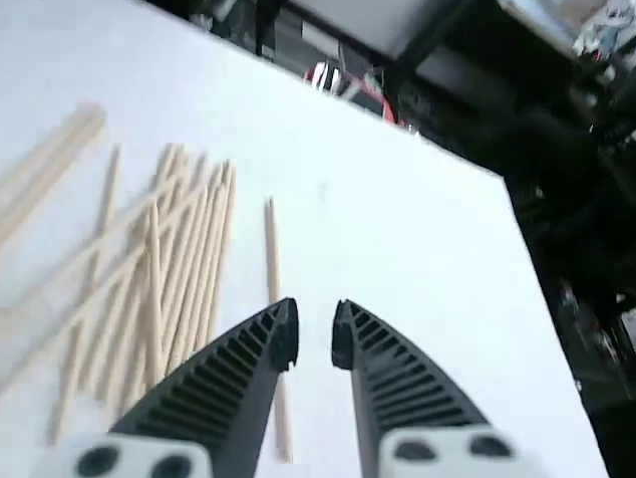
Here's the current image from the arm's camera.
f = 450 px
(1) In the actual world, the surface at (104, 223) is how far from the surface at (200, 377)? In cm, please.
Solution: 21.8
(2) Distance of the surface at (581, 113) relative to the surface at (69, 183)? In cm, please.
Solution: 196.1
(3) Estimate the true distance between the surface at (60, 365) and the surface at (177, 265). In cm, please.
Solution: 8.5
